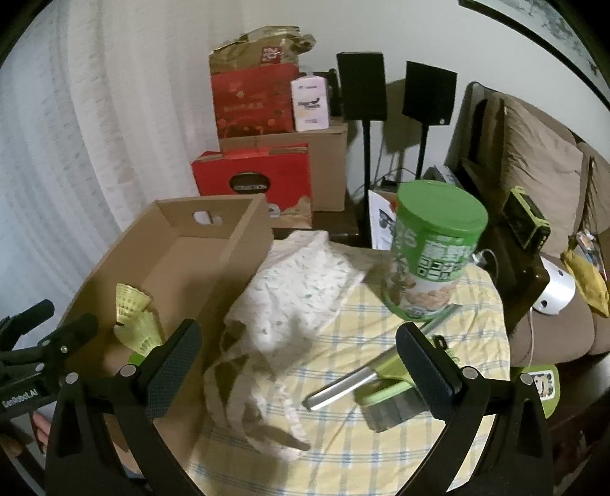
In this picture, how far from the camera is the silver rod located at (343, 385)?
(a) 62 cm (b) 21 cm (c) 13 cm (d) 36 cm

b

Is the spot at (412, 319) further back in the scene than the green can located at (434, 248)?
(a) Yes (b) No

a

Find the depth of the spot at (376, 327).
(a) 27 cm (b) 45 cm

a

Out of the spot at (171, 357) and the white patterned fabric located at (301, 290), which one is the farther away?
(a) the white patterned fabric located at (301, 290) (b) the spot at (171, 357)

a

What is the depth value of the spot at (166, 161)?
(a) 27 cm (b) 43 cm

b

Could you check if the spot at (164, 107) is closer to the camera than 20 cm?
(a) No (b) Yes

a

distance from the green can located at (434, 248) to the spot at (376, 327)?
(a) 19 cm (b) 13 cm (c) 9 cm

b

How far away from the viewer does the spot at (432, 315) sit?
(a) 44 cm (b) 25 cm

b

